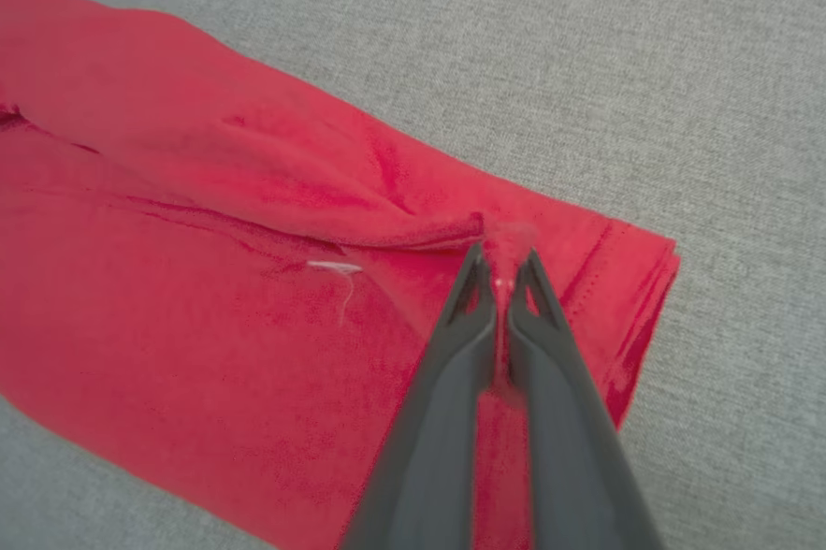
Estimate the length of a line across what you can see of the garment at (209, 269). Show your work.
True size ≈ 14.9 cm
Endpoints: (121, 466), (296, 78)
Size in the image = sqrt((296 - 121)^2 + (466 - 78)^2) = 426 px
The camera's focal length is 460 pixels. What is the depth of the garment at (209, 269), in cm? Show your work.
Distance = focal length * true size / size in the image = 460 * 14.9 / 426 = 16.1 cm
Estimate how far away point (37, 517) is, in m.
0.165
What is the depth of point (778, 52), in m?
0.166
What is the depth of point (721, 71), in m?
0.166
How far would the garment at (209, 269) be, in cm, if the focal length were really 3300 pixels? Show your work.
Distance = focal length * true size / size in the image = 3300 * 14.9 / 426 = 115.4 cm
